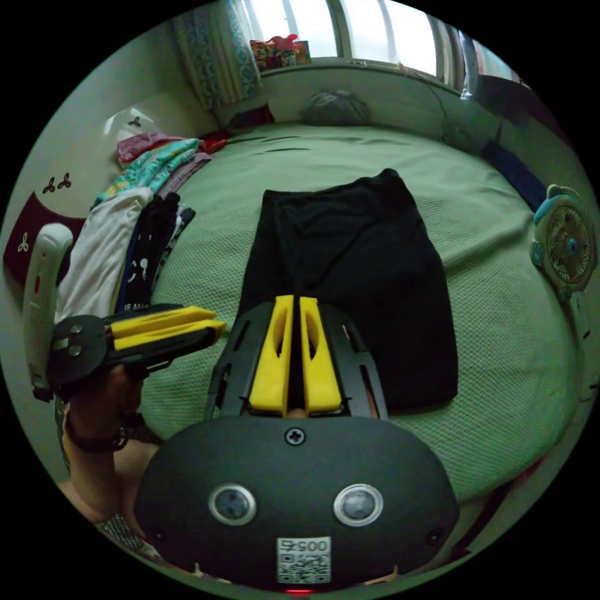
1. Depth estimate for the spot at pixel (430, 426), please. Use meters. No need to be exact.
Approximately 0.18 metres
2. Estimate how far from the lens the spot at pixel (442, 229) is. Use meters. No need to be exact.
Approximately 0.30 metres
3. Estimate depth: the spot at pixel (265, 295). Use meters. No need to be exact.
Approximately 0.28 metres
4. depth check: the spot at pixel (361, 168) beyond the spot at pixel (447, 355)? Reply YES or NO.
YES
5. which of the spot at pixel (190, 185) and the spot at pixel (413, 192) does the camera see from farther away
The spot at pixel (190, 185)
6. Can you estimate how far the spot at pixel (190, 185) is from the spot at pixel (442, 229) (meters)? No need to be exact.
Approximately 0.96 metres
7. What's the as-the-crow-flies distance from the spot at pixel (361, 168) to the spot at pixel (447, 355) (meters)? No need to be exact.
Approximately 0.57 metres
